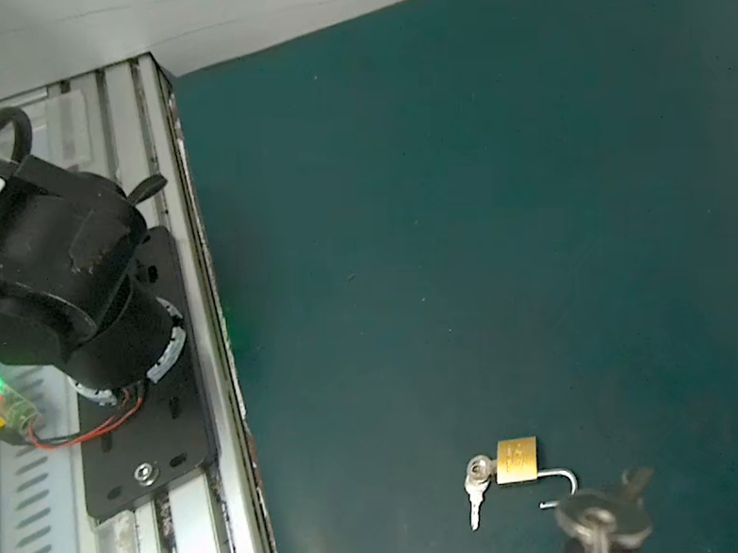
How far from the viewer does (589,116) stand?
0.533 m

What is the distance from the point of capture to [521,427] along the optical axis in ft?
1.359

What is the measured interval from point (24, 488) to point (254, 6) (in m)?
0.433

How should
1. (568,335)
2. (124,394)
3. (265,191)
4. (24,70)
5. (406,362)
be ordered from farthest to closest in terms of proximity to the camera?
(24,70) > (265,191) > (124,394) > (406,362) > (568,335)

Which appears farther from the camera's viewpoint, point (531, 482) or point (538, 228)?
point (538, 228)

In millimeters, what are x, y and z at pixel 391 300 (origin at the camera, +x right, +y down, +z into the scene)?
(21, 16, 494)

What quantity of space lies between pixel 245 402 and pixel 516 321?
0.186m

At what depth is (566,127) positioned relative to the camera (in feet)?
1.750

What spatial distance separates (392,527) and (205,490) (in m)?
0.120

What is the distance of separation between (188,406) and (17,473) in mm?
102

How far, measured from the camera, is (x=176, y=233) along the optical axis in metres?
0.586

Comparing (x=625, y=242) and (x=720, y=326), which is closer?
(x=720, y=326)

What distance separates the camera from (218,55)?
0.734 meters

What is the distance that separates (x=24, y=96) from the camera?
0.729 m

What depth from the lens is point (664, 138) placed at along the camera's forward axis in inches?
19.56

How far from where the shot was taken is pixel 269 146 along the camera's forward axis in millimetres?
615

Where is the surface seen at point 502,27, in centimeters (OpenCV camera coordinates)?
(13.2, -23.7, 62.6)

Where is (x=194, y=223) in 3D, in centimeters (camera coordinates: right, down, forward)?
(-12.7, -4.3, 59.2)

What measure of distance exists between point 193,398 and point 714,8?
1.834ft

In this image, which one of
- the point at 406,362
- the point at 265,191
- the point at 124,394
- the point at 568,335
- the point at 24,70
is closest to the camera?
the point at 568,335

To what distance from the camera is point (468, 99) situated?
58.3 centimetres

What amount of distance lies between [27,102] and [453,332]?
484 millimetres

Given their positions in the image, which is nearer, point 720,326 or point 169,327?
point 720,326
